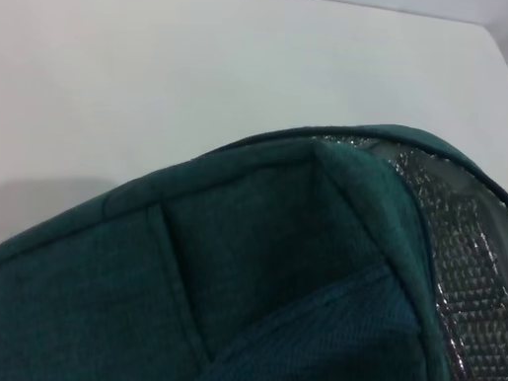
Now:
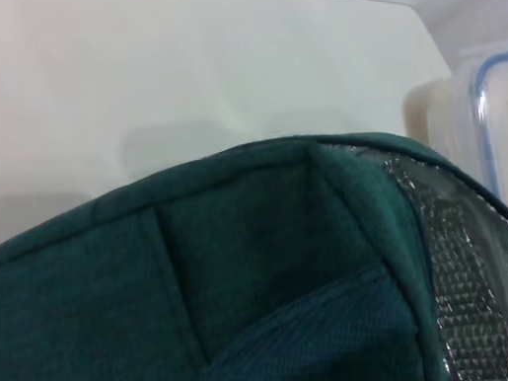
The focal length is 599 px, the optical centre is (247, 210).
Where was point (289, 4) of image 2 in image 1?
[358, 20]
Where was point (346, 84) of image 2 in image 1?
[410, 100]
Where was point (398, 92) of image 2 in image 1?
[463, 110]
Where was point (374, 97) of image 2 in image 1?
[438, 114]
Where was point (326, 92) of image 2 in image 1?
[388, 106]
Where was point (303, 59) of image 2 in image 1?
[368, 74]
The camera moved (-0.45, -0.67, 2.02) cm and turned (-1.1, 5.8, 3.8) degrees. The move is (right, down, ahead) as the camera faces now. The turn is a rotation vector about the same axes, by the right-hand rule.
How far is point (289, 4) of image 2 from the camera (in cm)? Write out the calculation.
In image 1: (358, 20)
Lens distortion: small
Corrected for the turn = (358, 20) rotated by (1.1, -5.8, -3.8) degrees = (284, 5)
Parallax in x = 284 - 289 = -5 px, too small to triangulate
Estimated depth ≈ 61.2 cm
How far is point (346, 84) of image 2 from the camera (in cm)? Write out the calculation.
In image 1: (410, 100)
Lens distortion: small
Corrected for the turn = (410, 100) rotated by (1.1, -5.8, -3.8) degrees = (339, 82)
Parallax in x = 339 - 346 = -7 px, too small to triangulate
Estimated depth ≈ 62.4 cm
